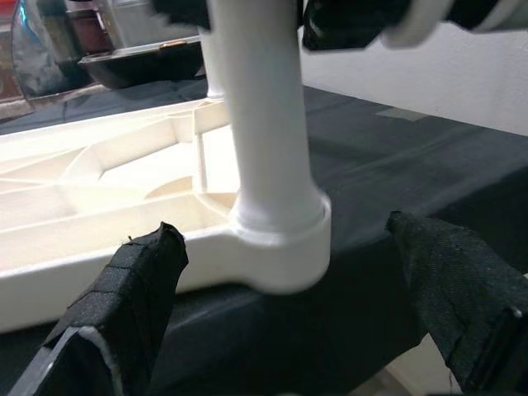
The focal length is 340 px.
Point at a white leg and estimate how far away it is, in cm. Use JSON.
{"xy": [270, 171], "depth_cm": 15.8}
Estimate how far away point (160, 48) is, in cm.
79.4
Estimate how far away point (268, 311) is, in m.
0.183
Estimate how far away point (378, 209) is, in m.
0.238
